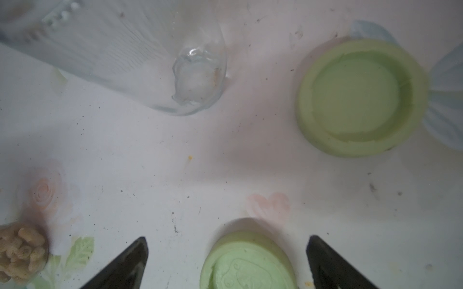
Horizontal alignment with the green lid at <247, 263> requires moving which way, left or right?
right
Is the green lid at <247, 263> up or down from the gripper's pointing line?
down
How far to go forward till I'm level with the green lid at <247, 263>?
20 mm
